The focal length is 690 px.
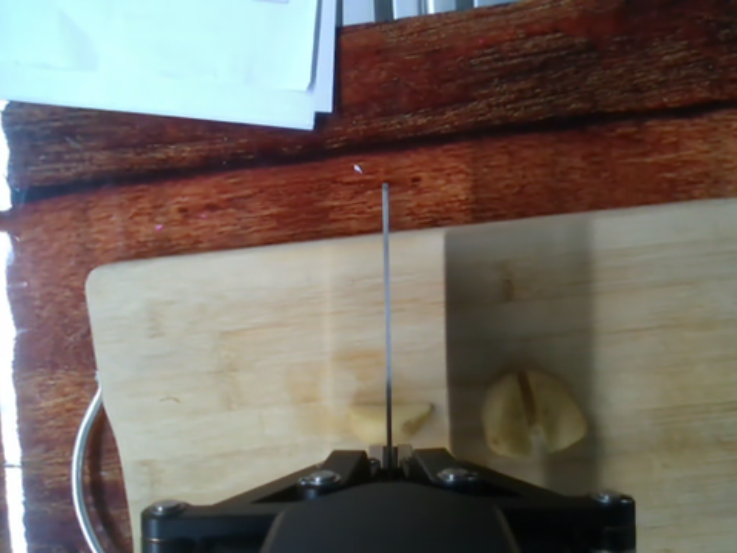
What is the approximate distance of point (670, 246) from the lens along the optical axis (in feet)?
1.07

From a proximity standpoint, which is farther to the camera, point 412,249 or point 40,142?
point 40,142

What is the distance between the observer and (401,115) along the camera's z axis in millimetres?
344

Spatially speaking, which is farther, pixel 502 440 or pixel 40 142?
pixel 40 142

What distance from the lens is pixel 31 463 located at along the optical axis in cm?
37.3

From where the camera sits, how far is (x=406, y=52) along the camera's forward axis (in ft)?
1.12

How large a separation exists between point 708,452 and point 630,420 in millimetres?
42

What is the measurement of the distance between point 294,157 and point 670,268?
0.627 ft

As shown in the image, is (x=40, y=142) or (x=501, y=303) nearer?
(x=501, y=303)

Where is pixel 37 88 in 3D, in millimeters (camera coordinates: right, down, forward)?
(-163, -93, 352)

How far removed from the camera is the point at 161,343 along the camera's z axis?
1.133 ft

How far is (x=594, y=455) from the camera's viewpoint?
13.31 inches

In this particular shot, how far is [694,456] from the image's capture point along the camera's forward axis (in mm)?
335

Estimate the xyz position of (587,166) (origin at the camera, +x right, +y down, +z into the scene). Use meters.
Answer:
(0.109, -0.055, 0.341)

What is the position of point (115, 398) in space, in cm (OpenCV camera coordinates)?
(-12.4, 6.0, 35.0)

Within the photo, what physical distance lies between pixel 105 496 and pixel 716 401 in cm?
31.4

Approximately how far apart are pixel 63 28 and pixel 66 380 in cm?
17.6

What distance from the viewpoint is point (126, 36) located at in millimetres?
347

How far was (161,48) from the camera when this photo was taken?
346 mm

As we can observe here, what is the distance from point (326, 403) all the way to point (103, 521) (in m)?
0.14

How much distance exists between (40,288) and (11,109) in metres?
0.09
